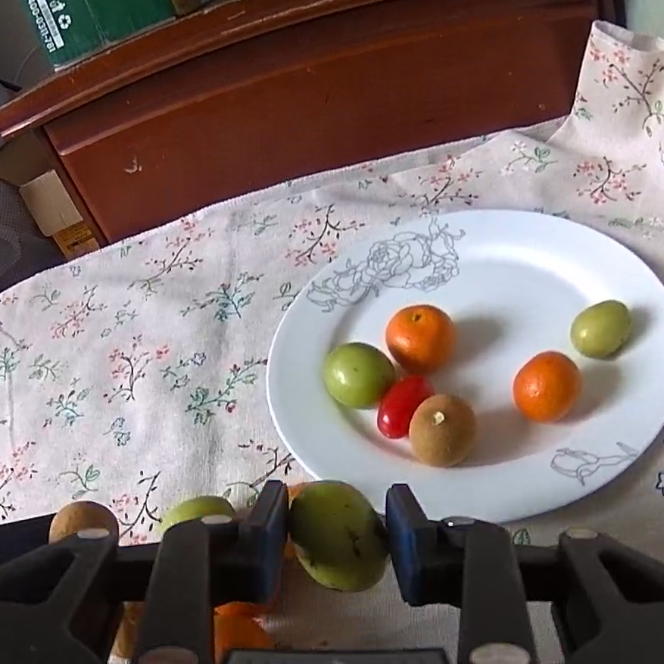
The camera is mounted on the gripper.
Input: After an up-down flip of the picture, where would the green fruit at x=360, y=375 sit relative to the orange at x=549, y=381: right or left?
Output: left
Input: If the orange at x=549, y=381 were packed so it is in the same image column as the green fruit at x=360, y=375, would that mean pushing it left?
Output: yes
